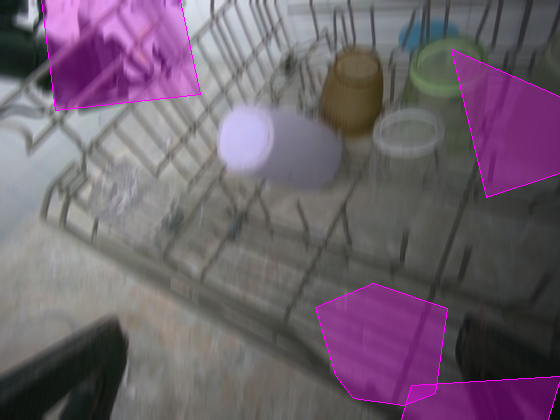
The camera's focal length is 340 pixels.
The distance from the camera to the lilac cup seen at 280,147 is 0.291 m.
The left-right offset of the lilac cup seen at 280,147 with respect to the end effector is 0.007 m left.
